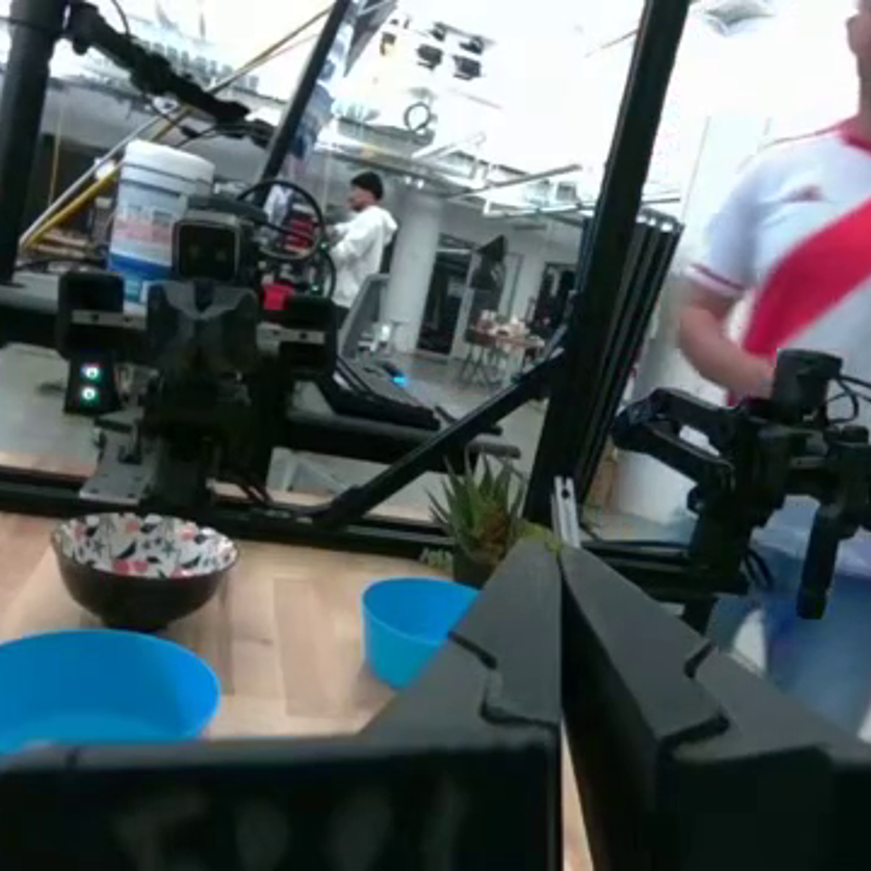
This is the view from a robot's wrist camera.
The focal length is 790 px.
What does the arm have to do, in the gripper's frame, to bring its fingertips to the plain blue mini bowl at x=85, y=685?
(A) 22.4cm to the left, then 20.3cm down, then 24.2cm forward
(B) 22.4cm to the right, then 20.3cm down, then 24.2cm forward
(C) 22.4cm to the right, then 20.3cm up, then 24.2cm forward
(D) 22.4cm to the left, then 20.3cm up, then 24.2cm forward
(A)
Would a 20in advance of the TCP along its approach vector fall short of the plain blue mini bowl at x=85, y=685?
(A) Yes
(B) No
(B)
